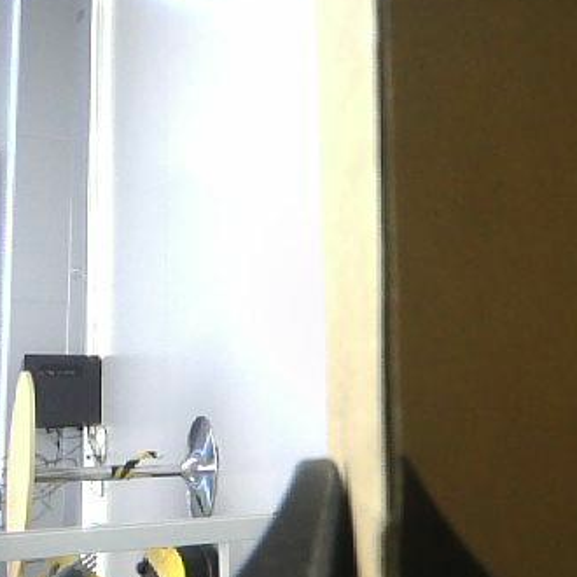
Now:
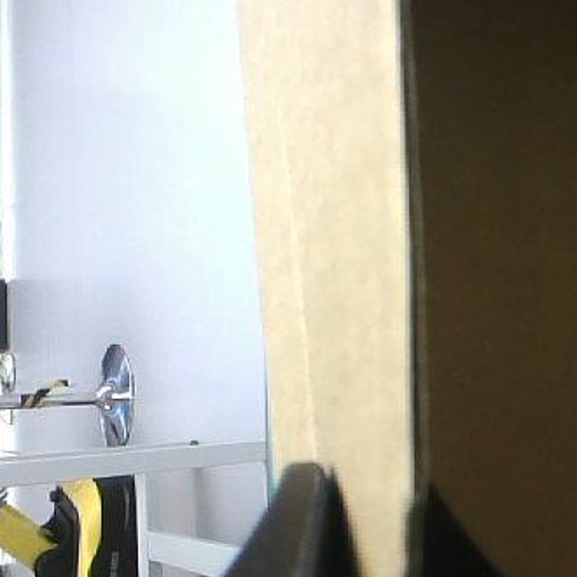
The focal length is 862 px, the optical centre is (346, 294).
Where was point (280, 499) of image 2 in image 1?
on the gripper
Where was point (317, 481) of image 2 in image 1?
on the gripper
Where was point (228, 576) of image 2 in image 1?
on the gripper
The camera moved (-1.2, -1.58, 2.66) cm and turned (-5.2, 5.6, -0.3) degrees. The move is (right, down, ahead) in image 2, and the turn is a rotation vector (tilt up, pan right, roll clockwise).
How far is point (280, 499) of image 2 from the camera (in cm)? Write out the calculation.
In image 1: it moves with the camera, so can't triangulate
Depth by eye ≈ 10.4 cm
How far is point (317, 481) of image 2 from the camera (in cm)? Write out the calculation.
In image 1: it moves with the camera, so can't triangulate
Depth by eye ≈ 10.6 cm
